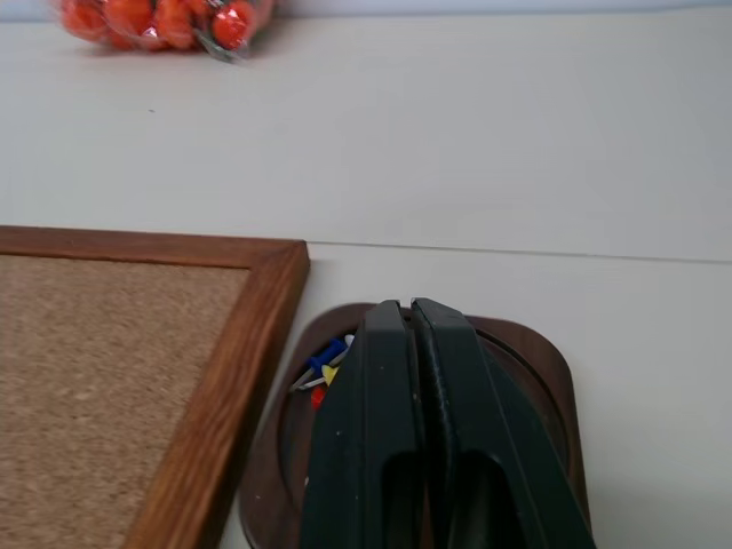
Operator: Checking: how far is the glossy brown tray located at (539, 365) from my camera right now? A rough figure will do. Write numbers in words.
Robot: fourteen centimetres
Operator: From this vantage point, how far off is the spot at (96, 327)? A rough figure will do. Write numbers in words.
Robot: seventeen centimetres
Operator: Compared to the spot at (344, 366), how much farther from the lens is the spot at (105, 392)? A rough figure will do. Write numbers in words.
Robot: seven centimetres
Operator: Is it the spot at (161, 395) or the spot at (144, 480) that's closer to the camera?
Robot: the spot at (144, 480)
